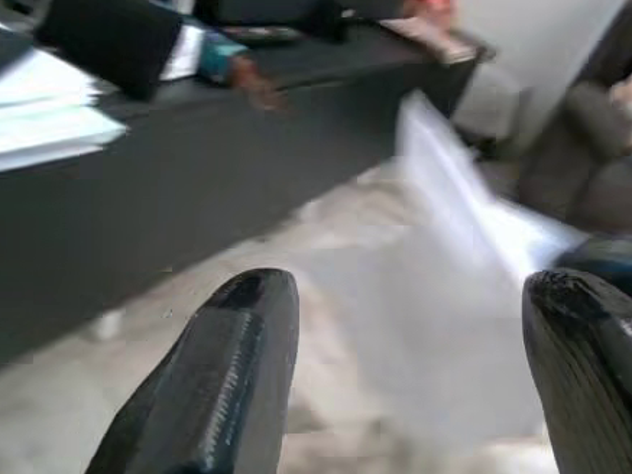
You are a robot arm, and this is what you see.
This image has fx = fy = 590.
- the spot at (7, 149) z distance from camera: 49 cm
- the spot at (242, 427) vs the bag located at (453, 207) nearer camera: the spot at (242, 427)
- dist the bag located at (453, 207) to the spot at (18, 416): 95 cm
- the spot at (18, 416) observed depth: 92 cm
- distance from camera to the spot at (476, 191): 14 cm
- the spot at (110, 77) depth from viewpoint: 68 cm
